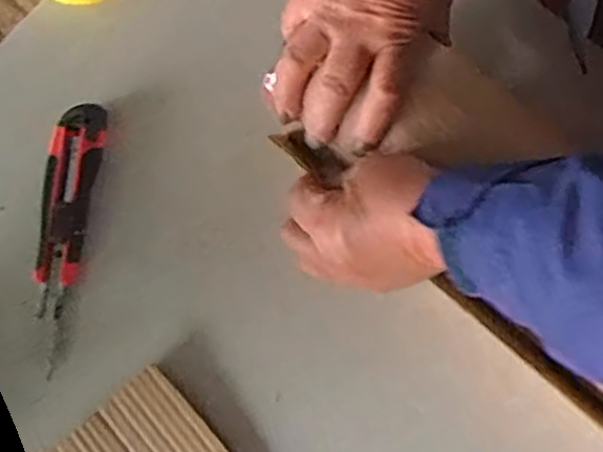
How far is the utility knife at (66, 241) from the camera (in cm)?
53.7
